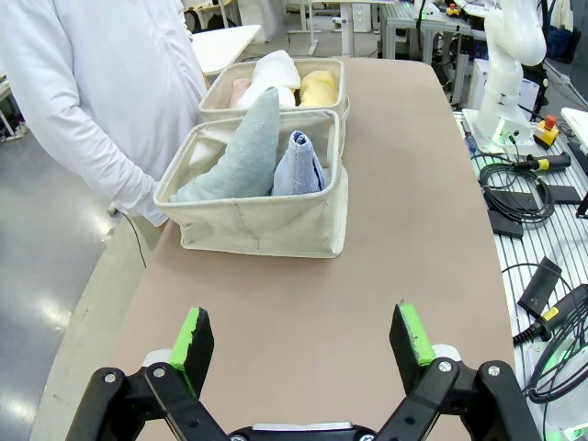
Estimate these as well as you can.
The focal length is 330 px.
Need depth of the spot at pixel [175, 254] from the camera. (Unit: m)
0.555 m or so.
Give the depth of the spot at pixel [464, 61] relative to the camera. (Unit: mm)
2170 mm, roughly.
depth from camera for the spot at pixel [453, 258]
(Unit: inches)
Estimated at 19.4 in.
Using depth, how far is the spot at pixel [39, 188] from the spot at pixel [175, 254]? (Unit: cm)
approx 269.4 cm
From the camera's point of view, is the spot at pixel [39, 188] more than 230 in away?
No
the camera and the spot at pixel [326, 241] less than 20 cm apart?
No
